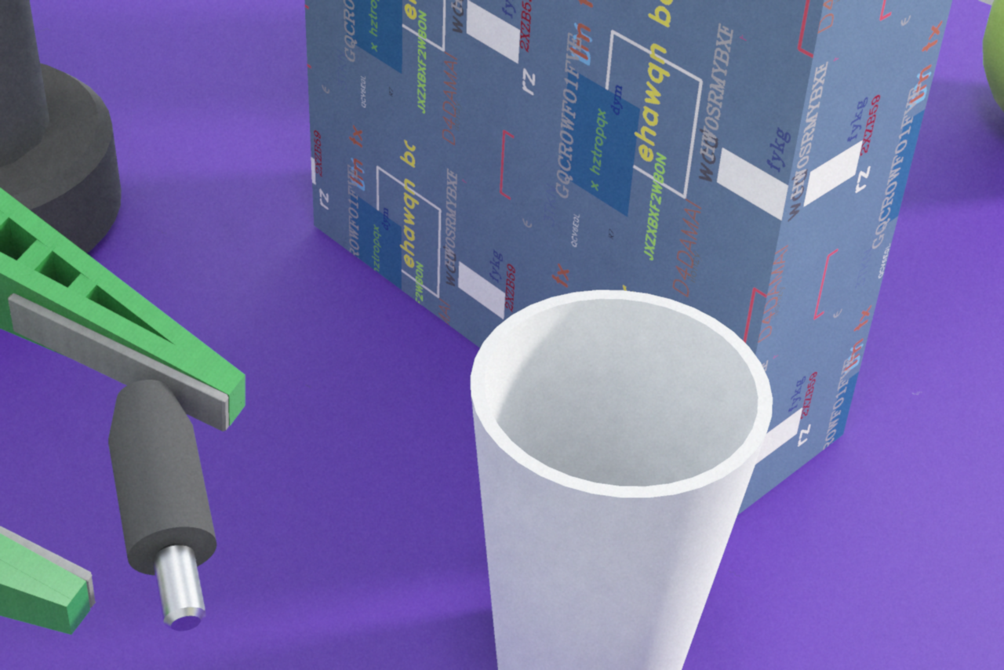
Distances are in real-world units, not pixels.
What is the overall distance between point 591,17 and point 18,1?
188 mm

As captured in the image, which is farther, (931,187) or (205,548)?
(931,187)

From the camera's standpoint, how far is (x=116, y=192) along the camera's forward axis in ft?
1.787

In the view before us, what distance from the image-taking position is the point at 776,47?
1.199 ft

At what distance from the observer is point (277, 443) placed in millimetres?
477

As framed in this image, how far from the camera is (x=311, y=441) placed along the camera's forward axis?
18.83 inches

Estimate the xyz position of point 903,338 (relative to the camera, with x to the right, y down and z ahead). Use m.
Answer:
(0.127, 0.001, 0.523)

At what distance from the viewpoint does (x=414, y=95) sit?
0.476 meters

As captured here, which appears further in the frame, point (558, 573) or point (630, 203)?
point (630, 203)

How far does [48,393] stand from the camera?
0.488m

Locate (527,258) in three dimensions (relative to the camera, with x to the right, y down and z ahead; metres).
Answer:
(0.007, -0.022, 0.471)

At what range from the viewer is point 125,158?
57.8cm

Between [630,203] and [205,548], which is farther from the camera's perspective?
[630,203]

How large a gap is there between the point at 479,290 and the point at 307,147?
0.403ft

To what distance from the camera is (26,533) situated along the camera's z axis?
44.7cm

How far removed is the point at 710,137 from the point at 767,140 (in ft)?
0.059

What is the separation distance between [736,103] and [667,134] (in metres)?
0.026
